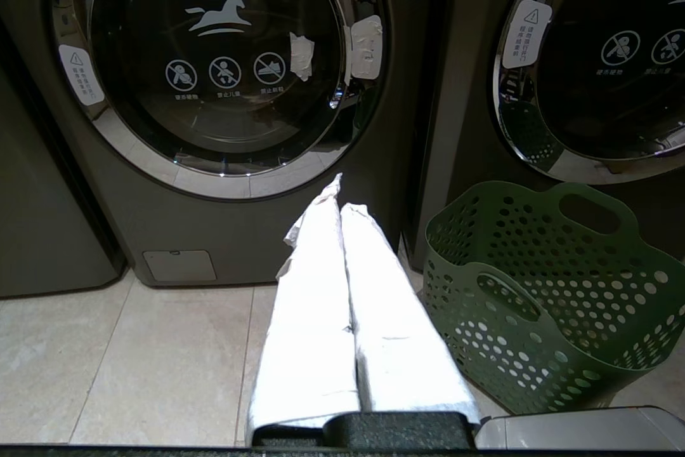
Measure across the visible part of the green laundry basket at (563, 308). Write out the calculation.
True size ≈ 40.7 cm
Endpoints: (457, 199), (633, 380)
Size in pixels = √((633 − 457)² + (380 − 199)²) = 252 px
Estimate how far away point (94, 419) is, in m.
0.87
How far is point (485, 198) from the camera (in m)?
0.84
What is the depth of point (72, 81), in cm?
69.0
